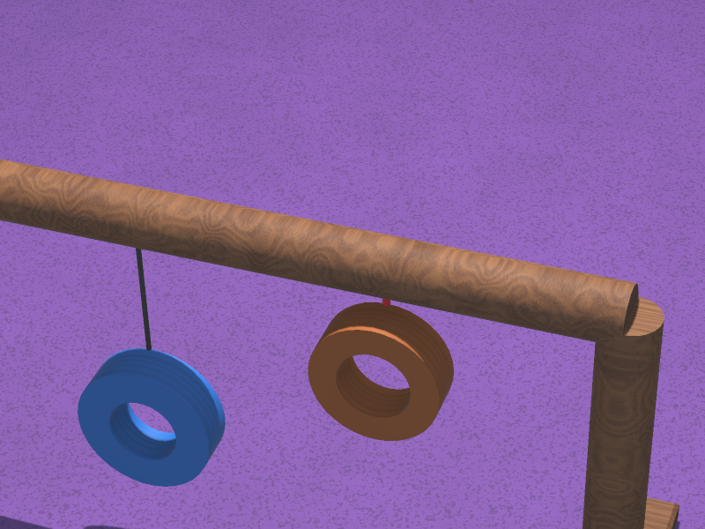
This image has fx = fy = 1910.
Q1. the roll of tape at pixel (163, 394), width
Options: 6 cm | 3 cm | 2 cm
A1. 6 cm

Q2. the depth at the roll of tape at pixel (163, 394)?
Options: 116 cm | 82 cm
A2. 82 cm

